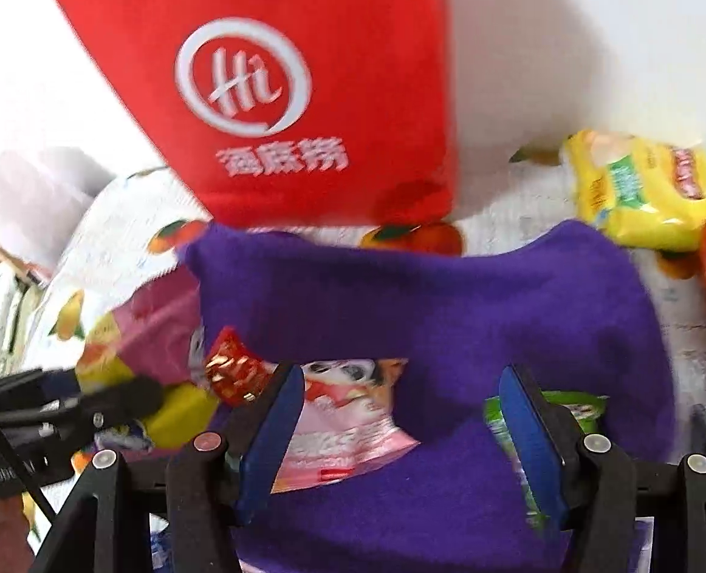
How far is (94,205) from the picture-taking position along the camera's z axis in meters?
0.451

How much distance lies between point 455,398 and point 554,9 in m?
0.292

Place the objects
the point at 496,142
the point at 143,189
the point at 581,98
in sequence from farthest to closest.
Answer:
the point at 143,189 → the point at 496,142 → the point at 581,98

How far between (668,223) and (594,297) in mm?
102

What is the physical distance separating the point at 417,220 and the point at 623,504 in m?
0.256

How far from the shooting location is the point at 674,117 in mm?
227

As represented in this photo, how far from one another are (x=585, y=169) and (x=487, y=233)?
0.320ft

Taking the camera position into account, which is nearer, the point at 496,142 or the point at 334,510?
the point at 334,510

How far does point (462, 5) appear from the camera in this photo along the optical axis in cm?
21.3

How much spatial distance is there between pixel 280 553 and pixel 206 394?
3.97 inches

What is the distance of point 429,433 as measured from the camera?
0.210 meters

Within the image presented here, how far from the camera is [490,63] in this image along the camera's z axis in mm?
253

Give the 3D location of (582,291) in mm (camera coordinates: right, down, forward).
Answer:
(141, 4, 200)

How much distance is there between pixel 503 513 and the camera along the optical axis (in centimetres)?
17.3

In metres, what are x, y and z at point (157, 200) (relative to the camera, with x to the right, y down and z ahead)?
(-0.243, -0.101, 0.407)

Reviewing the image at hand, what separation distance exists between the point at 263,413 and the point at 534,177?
308mm

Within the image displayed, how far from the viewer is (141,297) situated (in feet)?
0.575

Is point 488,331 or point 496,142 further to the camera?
point 496,142

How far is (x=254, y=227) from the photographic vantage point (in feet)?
1.088

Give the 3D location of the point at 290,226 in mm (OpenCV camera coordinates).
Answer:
(-55, -51, 318)

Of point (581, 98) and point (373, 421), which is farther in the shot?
point (581, 98)

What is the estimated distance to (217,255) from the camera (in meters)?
0.288

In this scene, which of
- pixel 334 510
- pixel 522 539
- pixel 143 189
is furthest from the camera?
pixel 143 189
